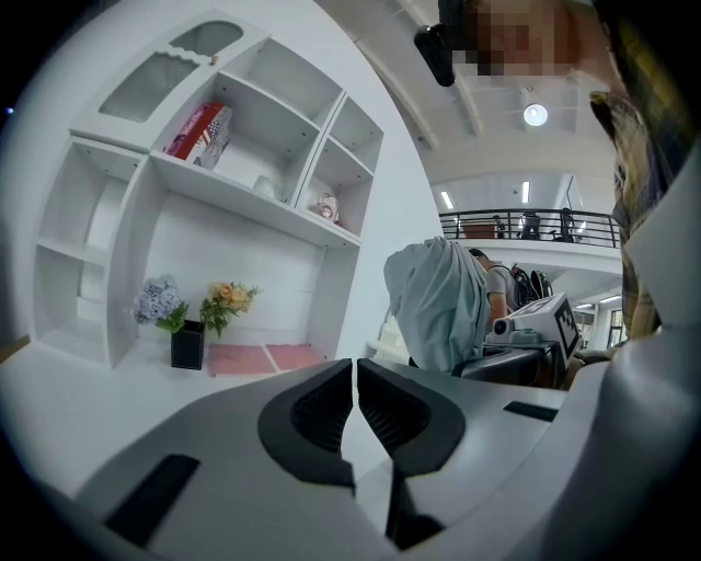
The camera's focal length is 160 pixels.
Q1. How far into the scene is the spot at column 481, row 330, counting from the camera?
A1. About 9.9 cm.

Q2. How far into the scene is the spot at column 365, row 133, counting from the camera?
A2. About 65.9 cm.

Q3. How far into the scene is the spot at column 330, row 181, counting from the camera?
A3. About 70.8 cm.

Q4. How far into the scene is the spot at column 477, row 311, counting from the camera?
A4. About 9.6 cm.

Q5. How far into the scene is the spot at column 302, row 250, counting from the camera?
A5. About 69.6 cm.

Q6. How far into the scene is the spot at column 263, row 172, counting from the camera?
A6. About 53.2 cm.

